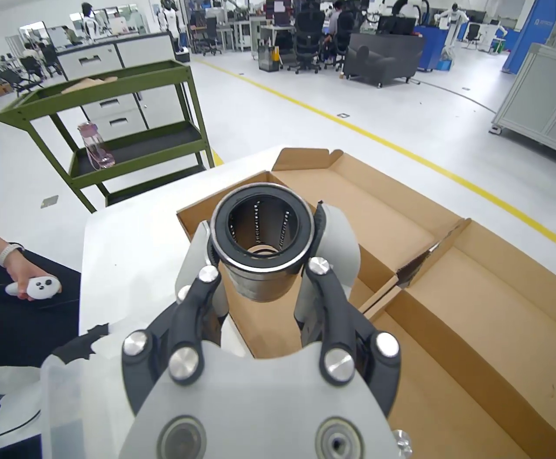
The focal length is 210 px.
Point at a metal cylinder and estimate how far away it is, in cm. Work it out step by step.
Pixel: (261, 262)
Edge pixels: (222, 262), (312, 214)
Apparent size = √((312 − 222)² + (262 − 214)²) = 102 px
Real size ≈ 5.2 cm
Depth = focal length × real size / apparent size = 210 × 5.2 / 102 = 10.7 cm
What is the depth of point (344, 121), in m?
2.089
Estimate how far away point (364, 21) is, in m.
3.066
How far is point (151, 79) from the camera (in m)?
0.782
